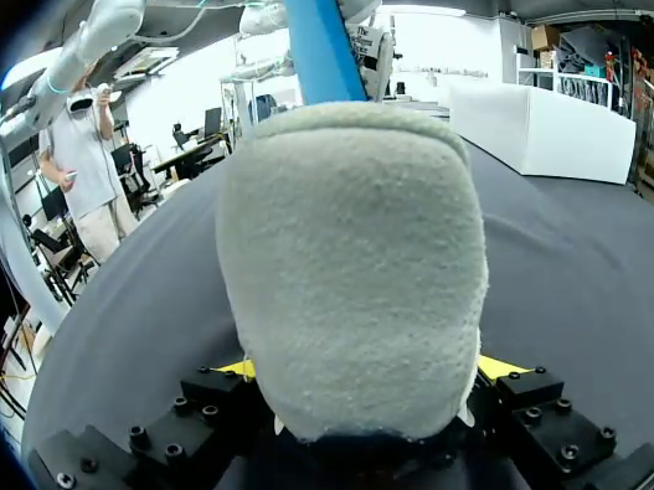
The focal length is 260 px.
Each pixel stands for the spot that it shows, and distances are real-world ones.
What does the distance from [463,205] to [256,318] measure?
5.2 centimetres

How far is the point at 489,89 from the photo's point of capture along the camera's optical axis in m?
0.338

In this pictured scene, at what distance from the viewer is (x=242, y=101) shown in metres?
1.789

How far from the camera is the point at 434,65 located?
2893 mm

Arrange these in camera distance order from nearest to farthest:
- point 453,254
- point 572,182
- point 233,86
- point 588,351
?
point 453,254, point 588,351, point 572,182, point 233,86

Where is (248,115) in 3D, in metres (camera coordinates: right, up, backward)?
(-0.686, 1.064, -1.919)

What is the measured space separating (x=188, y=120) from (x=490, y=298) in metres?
5.389

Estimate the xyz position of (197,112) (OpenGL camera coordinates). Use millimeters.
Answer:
(-2512, 2463, -4003)

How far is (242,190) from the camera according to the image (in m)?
0.053

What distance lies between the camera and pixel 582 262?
0.139m

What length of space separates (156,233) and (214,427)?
1.238 feet

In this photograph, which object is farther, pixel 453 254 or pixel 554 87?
pixel 554 87

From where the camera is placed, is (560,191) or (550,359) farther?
(560,191)

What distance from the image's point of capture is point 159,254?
280 mm

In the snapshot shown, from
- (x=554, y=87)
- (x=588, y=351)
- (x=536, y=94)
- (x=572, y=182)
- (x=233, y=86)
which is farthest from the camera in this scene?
(x=554, y=87)

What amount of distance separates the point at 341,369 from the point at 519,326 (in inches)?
4.99

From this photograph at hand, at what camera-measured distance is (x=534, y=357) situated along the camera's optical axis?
96 mm

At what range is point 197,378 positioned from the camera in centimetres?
7.2

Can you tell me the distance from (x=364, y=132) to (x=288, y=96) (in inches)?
180.79

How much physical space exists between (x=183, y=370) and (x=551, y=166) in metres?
0.504

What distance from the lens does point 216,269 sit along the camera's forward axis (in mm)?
223

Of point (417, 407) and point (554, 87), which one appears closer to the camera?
point (417, 407)

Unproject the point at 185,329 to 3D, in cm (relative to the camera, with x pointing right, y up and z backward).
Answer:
(-10.8, -5.9, -16.7)
